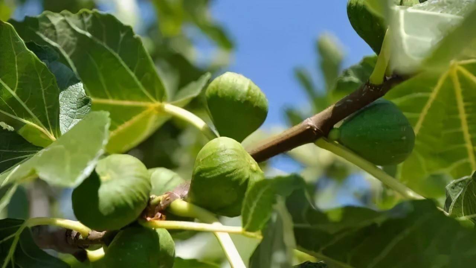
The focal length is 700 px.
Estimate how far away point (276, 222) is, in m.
0.30
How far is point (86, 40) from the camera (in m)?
0.45
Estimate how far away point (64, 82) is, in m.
0.38
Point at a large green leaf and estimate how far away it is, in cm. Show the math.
Location: (105, 70)
Edge pixels: (52, 13), (156, 127)
Size in pixels = √((156 - 52)² + (127 - 13)²) = 154 px
True size ≈ 10.2 cm
Distance = focal length × true size / size in pixels = 700 × 10.2 / 154 = 46.4 cm
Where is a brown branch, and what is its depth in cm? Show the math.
Location: (322, 120)
Edge pixels: (254, 158), (402, 77)
Size in pixels = √((402 - 254)² + (158 - 77)²) = 169 px
True size ≈ 9.2 cm
Distance = focal length × true size / size in pixels = 700 × 9.2 / 169 = 38.1 cm
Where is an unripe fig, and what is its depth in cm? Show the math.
Location: (378, 133)
Edge pixels: (332, 130), (414, 139)
Size in pixels = √((414 - 332)² + (139 - 130)²) = 82 px
True size ≈ 4.4 cm
Distance = focal length × true size / size in pixels = 700 × 4.4 / 82 = 37.6 cm
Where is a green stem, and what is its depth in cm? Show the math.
Location: (197, 227)
Edge pixels: (139, 222), (260, 235)
Size in pixels = √((260 - 139)² + (235 - 222)²) = 122 px
True size ≈ 6.0 cm
Distance = focal length × true size / size in pixels = 700 × 6.0 / 122 = 34.4 cm
